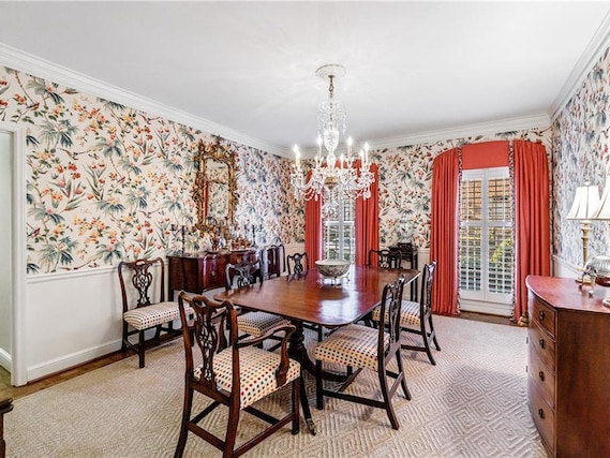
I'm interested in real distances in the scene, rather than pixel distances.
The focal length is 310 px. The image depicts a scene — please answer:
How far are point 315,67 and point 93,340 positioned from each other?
3268mm

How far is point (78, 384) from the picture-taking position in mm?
2611

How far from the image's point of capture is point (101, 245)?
314 cm

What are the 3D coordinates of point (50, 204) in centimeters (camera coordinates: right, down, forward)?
(-219, -21, 279)

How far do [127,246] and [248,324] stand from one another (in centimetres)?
166

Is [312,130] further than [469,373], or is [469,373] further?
[312,130]

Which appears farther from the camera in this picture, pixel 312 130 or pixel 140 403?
pixel 312 130

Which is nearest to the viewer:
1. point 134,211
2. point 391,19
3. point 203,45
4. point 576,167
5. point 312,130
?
point 391,19

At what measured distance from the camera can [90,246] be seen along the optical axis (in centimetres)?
306

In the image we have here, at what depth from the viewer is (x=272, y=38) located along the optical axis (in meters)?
2.25

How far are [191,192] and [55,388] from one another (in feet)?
7.58

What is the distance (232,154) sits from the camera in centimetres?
450

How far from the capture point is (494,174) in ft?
13.7

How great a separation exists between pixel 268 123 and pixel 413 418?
143 inches

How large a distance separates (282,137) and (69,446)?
13.6 feet

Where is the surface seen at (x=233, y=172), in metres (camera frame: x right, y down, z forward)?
(-1.02, -0.82, 4.54)

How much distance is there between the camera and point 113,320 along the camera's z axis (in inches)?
128

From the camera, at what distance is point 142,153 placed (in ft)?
11.3

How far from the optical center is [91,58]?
103 inches

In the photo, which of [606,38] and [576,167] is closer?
[606,38]

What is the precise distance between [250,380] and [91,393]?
1.63 meters

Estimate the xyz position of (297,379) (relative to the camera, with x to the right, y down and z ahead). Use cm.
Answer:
(-4, 93, 195)

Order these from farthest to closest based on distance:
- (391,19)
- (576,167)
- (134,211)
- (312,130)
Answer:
(312,130), (134,211), (576,167), (391,19)
